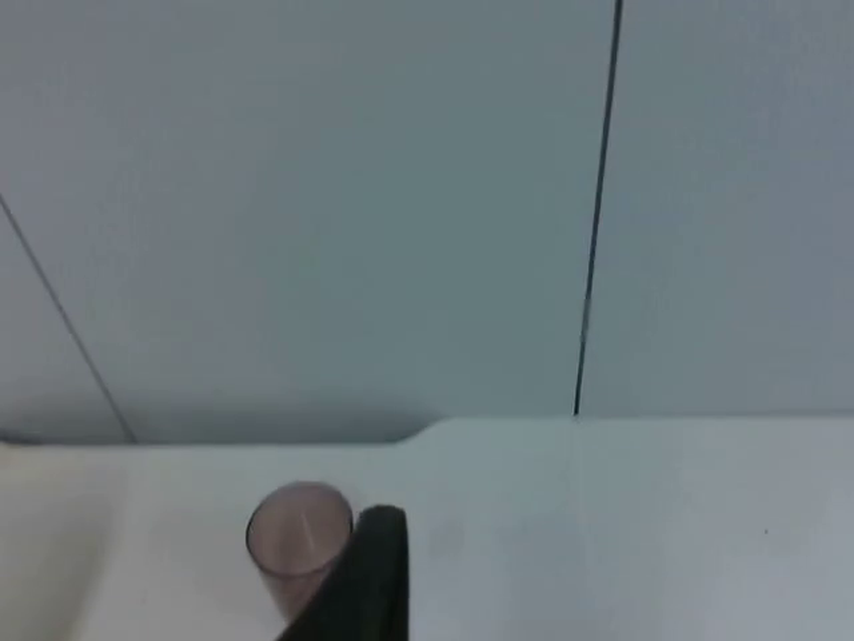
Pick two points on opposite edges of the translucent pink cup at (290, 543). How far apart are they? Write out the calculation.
Physical size ≈ 7.4 cm
Edge pixels: (265, 581), (329, 485)
Apparent size = √((329 - 265)² + (581 - 485)²) = 115 px
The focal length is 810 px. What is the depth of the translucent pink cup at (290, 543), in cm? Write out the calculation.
Depth = focal length × physical size / apparent size = 810 × 7.4 / 115 = 52.1 cm
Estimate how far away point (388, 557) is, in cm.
9.7
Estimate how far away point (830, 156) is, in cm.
50.0
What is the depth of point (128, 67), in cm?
47.9
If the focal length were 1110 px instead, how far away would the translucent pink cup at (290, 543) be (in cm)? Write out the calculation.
Depth = focal length × physical size / apparent size = 1110 × 7.4 / 115 = 71.4 cm
